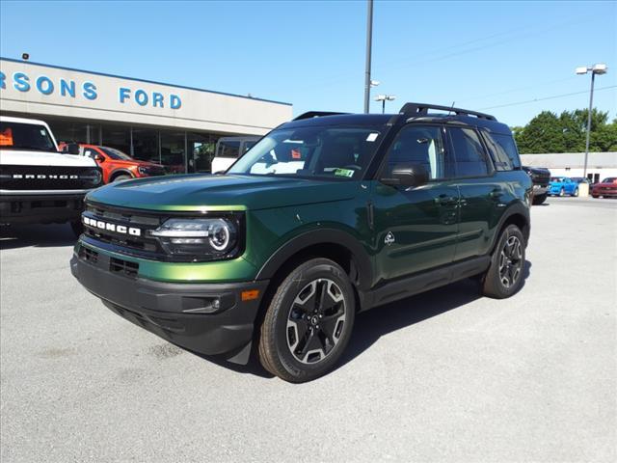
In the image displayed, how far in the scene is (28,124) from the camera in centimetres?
831

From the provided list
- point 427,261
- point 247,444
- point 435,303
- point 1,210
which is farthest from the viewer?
point 1,210

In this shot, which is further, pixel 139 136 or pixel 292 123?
pixel 139 136

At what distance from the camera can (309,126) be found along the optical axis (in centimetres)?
430

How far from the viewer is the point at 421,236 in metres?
3.81

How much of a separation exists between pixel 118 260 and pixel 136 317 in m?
0.37

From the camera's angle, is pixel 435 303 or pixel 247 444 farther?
pixel 435 303

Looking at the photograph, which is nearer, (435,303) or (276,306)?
(276,306)

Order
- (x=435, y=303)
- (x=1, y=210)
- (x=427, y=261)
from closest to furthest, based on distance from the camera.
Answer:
(x=427, y=261) → (x=435, y=303) → (x=1, y=210)

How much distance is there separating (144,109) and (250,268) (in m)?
23.3

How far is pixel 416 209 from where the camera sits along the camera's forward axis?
3.75 m

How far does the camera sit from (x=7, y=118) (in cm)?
812

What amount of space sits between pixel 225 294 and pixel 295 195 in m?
0.78

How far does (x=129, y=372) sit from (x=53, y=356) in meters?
0.72

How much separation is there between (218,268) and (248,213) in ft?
1.16

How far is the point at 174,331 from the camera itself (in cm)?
280

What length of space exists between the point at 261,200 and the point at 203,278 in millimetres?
571

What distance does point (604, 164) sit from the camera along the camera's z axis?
59.4 m

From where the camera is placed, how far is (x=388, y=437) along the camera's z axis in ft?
8.36

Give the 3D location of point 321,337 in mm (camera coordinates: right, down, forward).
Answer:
(88, 716, 3242)

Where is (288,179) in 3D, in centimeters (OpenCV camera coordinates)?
(-14, -37, 343)

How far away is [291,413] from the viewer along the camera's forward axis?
109 inches

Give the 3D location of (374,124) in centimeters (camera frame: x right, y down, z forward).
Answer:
(53, -86, 386)
